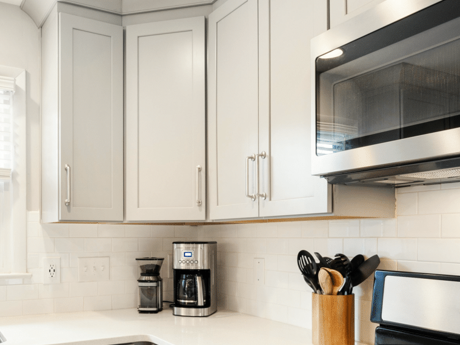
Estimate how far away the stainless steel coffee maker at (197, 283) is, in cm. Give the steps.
Opposite edges: (194, 241), (195, 316)
Real size ≈ 36.7 cm
Size in the image = √((195 - 194)² + (316 - 241)²) = 75 px
Focal length ≈ 480 px
Depth = focal length × real size / size in the image = 480 × 36.7 / 75 = 234.9 cm
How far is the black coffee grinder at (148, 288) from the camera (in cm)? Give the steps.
Opposite edges: (150, 257), (151, 312)
Real size ≈ 28.3 cm
Size in the image = √((151 - 150)² + (312 - 257)²) = 55 px
Depth = focal length × real size / size in the image = 480 × 28.3 / 55 = 247.0 cm
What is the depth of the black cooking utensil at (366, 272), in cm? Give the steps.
Opposite edges: (351, 281), (379, 257)
Real size ≈ 12.7 cm
Size in the image = √((379 - 351)² + (281 - 257)²) = 37 px
Depth = focal length × real size / size in the image = 480 × 12.7 / 37 = 164.8 cm
